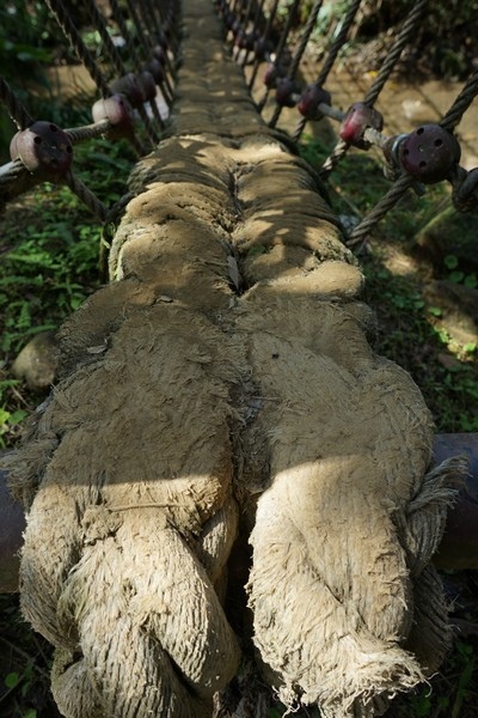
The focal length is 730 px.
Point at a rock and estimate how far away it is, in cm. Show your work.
Location: (37, 361)
Endpoints: (29, 388), (47, 332)
Span in pixels = √((47 − 29)² + (388 − 332)²) = 59 px
Real span ≈ 10.1 cm
Depth = focal length × real span ÷ span in pixels = 730 × 10.1 ÷ 59 = 125.0 cm
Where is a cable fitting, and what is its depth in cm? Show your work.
Location: (43, 150)
Endpoints: (16, 133), (69, 166)
Span in pixels = √((69 − 16)² + (166 − 133)²) = 62 px
Real span ≈ 7.4 cm
Depth = focal length × real span ÷ span in pixels = 730 × 7.4 ÷ 62 = 87.1 cm
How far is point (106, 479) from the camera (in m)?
0.61
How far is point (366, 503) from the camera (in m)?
0.59
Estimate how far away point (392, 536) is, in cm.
58.3
